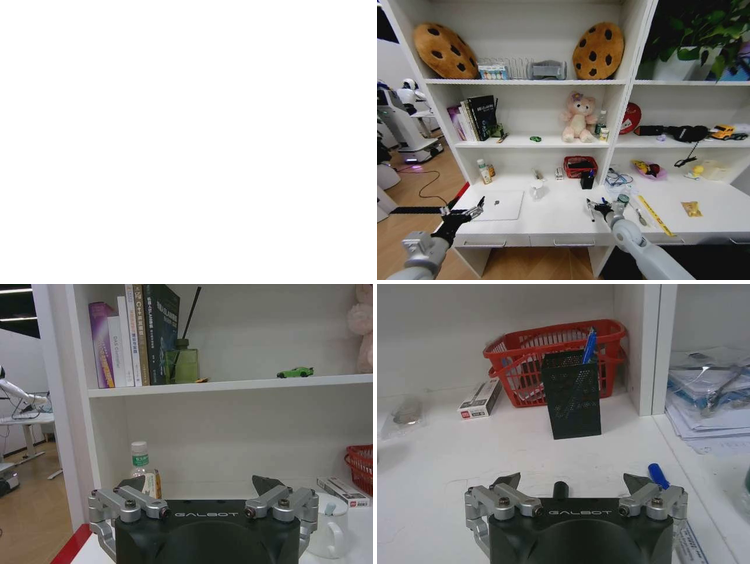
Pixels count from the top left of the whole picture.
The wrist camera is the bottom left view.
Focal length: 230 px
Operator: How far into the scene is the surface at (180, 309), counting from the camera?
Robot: 28 in from the camera.
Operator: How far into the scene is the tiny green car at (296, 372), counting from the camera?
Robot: 21 in from the camera.
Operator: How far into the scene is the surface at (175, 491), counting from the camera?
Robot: 30 in from the camera.
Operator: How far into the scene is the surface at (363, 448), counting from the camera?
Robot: 29 in from the camera.
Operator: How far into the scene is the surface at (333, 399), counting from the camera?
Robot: 29 in from the camera.
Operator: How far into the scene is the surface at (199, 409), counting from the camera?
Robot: 30 in from the camera.
